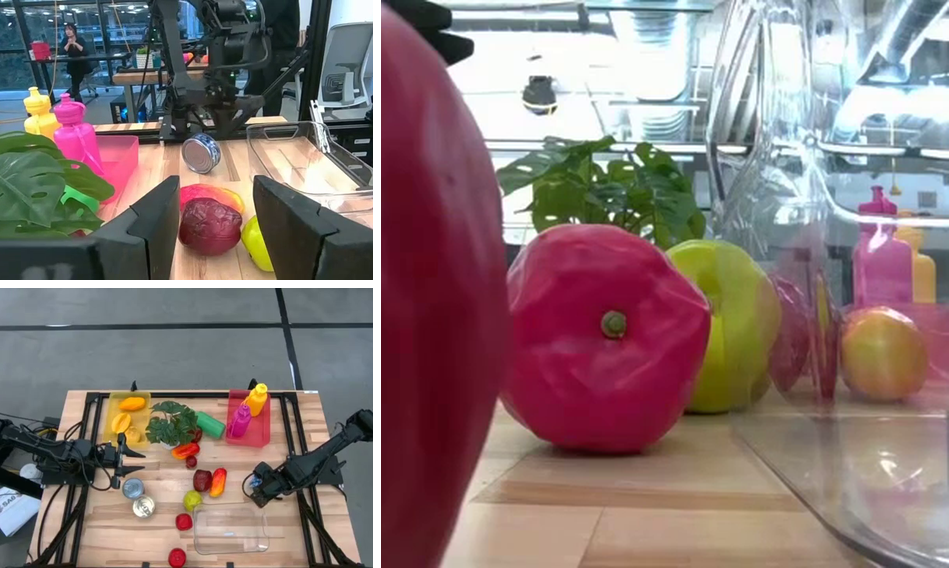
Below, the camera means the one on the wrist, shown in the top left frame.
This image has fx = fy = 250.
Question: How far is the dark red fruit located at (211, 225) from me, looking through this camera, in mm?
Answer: 332 mm

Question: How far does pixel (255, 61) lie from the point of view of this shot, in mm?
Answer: 430 mm

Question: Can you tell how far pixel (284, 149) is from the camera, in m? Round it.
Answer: 0.65 m

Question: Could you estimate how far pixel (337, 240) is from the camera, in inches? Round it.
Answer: 2 in

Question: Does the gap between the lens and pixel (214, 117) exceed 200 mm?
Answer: Yes

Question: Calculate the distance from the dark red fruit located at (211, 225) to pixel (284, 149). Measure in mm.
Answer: 398 mm

